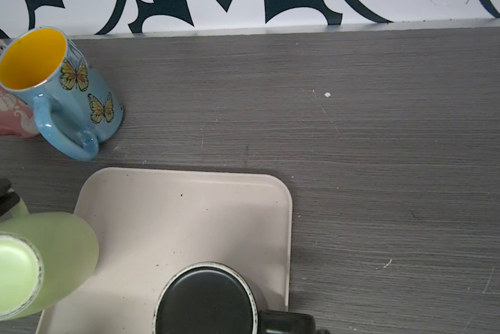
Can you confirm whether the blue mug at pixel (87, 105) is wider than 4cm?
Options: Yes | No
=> Yes
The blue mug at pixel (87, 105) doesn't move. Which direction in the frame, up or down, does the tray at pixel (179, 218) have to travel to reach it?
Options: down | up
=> up
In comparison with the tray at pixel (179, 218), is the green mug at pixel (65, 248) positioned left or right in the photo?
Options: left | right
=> left
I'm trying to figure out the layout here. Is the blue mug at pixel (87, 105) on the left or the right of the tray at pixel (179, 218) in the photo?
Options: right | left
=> left
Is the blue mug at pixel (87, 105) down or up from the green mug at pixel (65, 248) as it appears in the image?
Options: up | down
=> up
